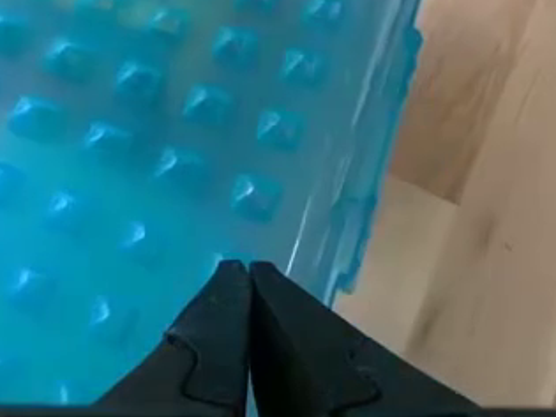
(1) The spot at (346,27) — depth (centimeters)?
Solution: I'd say 14.0 cm.
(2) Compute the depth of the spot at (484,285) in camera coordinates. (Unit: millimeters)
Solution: Its depth is about 165 mm.
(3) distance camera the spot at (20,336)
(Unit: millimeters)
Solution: 104 mm.
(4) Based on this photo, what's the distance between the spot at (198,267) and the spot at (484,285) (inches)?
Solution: roughly 3.4 in
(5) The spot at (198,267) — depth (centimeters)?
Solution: The depth is 11.6 cm.
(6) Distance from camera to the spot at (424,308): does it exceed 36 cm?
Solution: no
